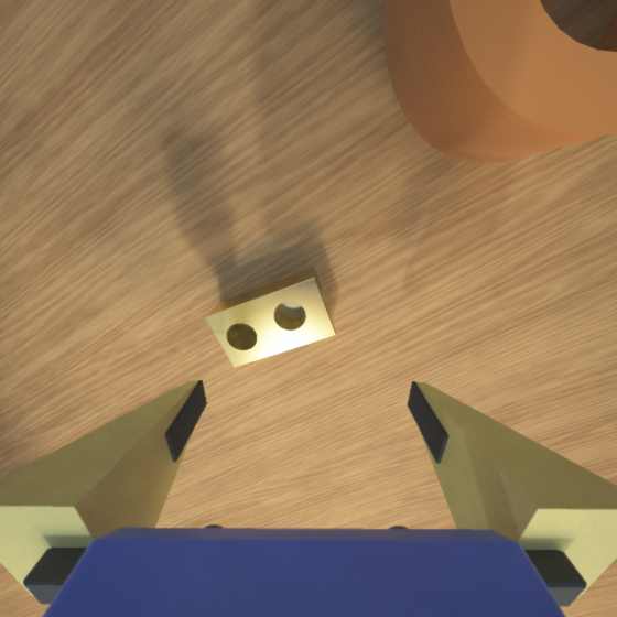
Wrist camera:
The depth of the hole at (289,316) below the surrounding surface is 12 mm.
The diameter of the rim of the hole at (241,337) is 17 mm.
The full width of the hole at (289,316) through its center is 17 mm.
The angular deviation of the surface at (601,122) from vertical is 90 deg.
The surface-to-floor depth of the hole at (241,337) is 19 mm.
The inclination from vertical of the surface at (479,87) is 0 deg.
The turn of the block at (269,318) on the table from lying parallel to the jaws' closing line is 21 deg.
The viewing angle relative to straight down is 22 deg.
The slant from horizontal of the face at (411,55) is 90 deg.
